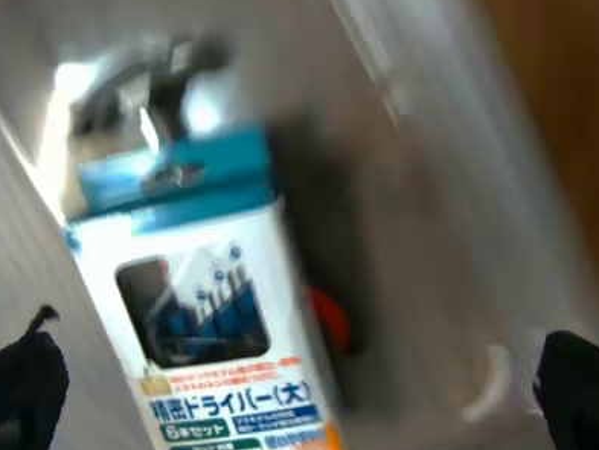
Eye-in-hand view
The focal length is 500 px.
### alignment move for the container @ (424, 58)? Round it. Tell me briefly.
Jog 5cm to the right and 4cm up.

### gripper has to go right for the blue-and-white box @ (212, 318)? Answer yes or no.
No

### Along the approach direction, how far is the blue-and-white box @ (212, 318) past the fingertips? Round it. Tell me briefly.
That'd be 7cm.

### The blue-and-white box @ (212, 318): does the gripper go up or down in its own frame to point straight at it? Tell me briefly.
It's down in the gripper's frame.

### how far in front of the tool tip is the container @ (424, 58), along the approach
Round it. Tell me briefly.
About 12cm along the axis.

